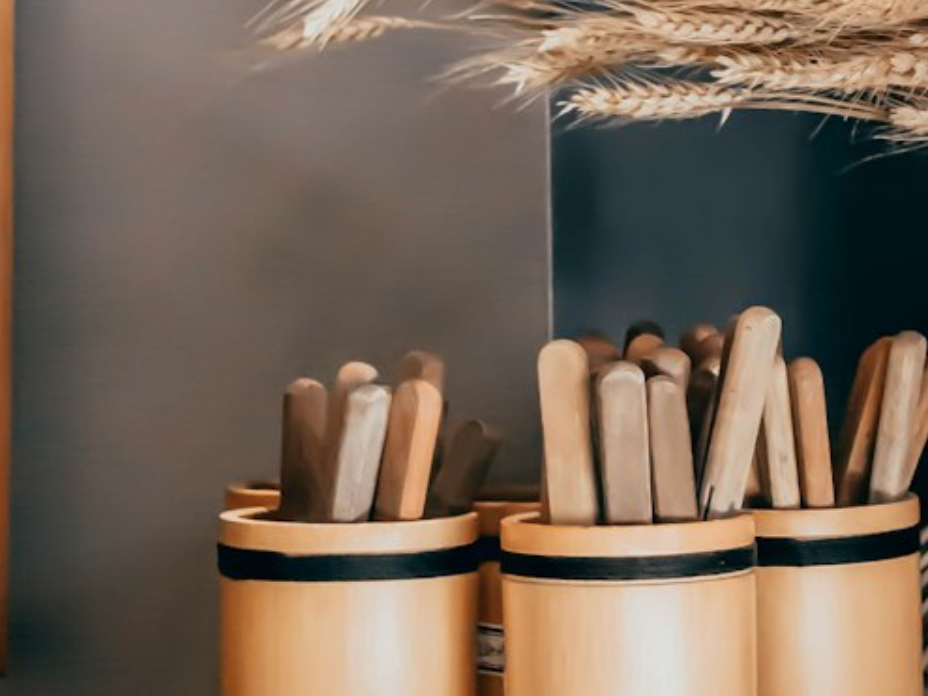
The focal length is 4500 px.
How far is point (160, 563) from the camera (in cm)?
171.4
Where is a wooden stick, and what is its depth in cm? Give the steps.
Pixel: (741, 409)
Opposite edges: (718, 514), (763, 312)
Apparent span = √((763 − 718)² + (514 − 312)²) = 207 px
True span ≈ 7.0 cm
Depth = focal length × true span / apparent span = 4500 × 7.0 / 207 = 152.2 cm
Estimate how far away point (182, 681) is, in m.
1.71
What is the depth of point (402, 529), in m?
1.52
